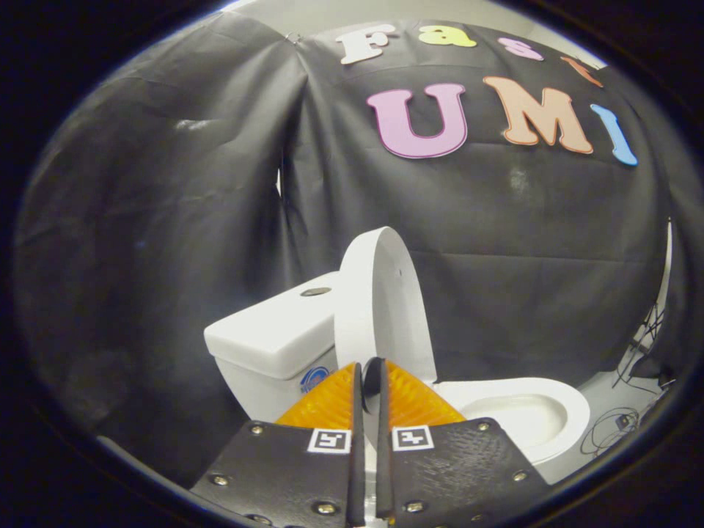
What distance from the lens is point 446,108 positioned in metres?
0.593

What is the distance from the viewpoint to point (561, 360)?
1.807ft

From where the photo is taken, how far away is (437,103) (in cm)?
60.3

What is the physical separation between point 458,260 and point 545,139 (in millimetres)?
577

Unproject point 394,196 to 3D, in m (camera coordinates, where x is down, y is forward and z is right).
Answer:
(-0.253, 0.741, 0.133)

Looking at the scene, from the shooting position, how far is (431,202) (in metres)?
0.696

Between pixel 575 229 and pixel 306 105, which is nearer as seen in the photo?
pixel 575 229

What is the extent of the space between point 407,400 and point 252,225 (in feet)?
1.939

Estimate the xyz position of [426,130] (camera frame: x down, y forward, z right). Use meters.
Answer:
(-0.514, 0.654, 0.234)

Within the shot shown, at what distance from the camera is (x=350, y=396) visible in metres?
0.100

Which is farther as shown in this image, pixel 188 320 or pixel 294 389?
pixel 188 320

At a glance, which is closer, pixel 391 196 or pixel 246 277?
pixel 246 277

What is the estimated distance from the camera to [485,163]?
1.970ft

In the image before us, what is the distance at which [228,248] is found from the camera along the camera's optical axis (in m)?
0.523

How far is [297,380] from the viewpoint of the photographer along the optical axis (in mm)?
198

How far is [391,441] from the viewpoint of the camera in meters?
0.060

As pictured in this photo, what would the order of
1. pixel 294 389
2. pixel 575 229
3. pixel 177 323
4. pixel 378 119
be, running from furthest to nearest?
pixel 378 119, pixel 575 229, pixel 177 323, pixel 294 389

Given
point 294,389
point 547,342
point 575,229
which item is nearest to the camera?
point 294,389

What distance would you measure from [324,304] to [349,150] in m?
0.701

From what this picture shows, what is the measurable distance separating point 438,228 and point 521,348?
55.8 centimetres

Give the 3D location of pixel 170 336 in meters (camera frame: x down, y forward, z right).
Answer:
(0.184, 0.420, -0.431)

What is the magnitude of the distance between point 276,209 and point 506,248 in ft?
2.318

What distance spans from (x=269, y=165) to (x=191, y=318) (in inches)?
20.18
